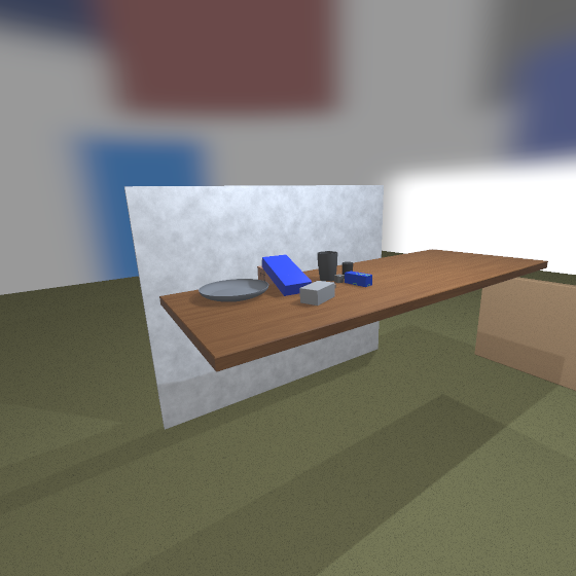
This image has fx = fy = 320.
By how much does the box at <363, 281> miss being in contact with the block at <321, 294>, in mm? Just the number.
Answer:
141
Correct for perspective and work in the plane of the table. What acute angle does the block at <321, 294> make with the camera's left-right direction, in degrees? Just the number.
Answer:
54
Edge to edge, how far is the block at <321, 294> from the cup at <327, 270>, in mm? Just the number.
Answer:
155
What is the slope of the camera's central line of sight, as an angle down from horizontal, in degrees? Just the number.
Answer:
15
